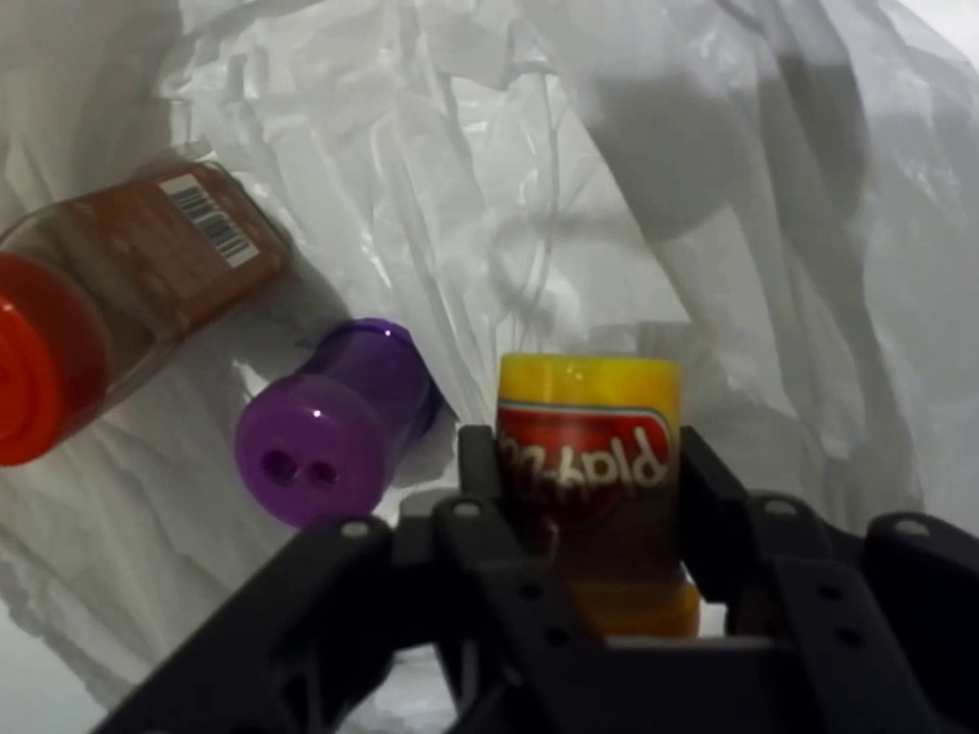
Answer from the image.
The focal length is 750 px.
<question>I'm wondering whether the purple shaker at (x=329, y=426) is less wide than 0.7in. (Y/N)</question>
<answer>N</answer>
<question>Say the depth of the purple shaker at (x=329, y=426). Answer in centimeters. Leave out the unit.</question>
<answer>19.3</answer>
